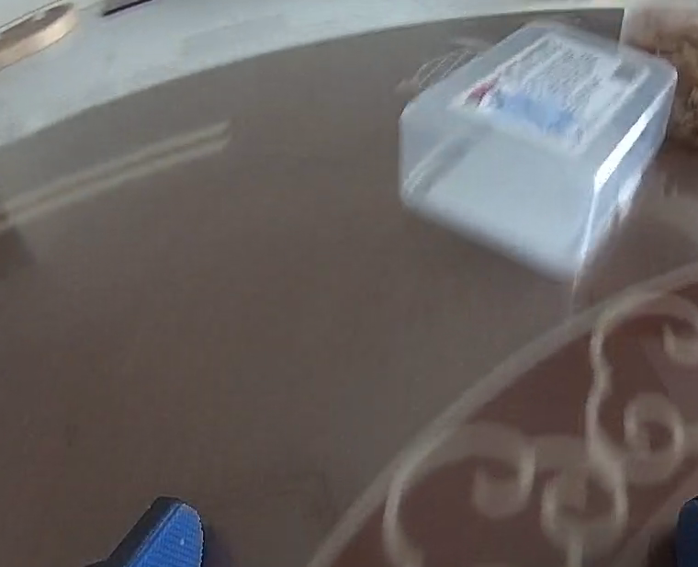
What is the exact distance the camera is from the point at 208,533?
0.13 m

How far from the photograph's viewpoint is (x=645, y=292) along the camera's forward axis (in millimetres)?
154

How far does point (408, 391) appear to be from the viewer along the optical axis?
0.14 metres

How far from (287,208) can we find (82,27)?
2.36m

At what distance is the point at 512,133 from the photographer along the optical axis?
0.504ft

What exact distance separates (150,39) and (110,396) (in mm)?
1919

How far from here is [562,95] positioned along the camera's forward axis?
16.6cm

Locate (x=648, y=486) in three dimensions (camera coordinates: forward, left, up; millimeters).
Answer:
(116, -71, -48)

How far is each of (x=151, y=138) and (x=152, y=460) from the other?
160mm

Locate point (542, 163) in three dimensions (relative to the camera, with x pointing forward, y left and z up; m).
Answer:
(0.152, -0.054, 0.035)

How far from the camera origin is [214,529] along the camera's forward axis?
0.415 feet

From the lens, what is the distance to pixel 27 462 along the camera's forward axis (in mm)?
146

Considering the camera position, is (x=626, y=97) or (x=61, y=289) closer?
(x=626, y=97)

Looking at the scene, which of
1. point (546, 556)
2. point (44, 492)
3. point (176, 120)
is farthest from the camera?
point (176, 120)

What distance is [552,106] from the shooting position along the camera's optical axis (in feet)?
0.53

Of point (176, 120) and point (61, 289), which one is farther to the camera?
point (176, 120)

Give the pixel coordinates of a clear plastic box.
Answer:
[541,137]

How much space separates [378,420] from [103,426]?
0.08 meters
